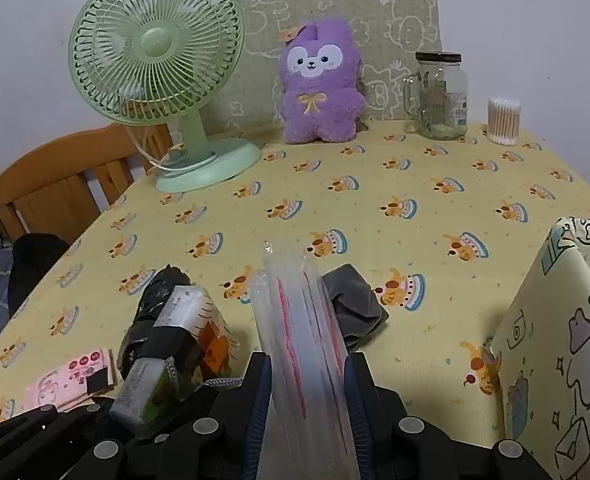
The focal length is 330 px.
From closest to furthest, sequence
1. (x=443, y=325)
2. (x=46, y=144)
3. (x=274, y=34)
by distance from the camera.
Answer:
(x=443, y=325), (x=274, y=34), (x=46, y=144)

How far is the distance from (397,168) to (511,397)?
1.048ft

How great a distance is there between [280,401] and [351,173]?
32.0 cm

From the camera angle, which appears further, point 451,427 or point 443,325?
point 443,325

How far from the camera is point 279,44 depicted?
530 millimetres

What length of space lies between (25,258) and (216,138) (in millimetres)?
559

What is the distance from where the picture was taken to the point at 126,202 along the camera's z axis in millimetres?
464

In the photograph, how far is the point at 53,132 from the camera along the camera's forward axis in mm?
669

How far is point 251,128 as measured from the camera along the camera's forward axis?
63.0cm

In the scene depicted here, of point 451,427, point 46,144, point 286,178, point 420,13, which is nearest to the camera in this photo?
point 451,427

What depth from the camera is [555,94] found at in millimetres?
455

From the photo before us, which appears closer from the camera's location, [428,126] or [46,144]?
[428,126]

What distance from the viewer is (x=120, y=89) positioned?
1.057ft

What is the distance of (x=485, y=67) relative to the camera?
0.476 meters

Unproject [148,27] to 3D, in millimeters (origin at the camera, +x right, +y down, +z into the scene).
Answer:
(-165, -245, 290)

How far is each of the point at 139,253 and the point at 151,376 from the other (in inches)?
9.61

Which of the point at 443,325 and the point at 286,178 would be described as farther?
the point at 286,178

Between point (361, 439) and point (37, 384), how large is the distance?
25.6 centimetres

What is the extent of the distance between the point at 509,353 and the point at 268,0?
24.48 inches

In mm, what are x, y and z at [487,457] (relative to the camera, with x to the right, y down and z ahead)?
(49, 53, 59)

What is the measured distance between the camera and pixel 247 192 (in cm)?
40.0

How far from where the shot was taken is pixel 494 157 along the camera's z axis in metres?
0.390

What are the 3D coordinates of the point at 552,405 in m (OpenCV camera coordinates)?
(0.086, 0.052, 0.074)
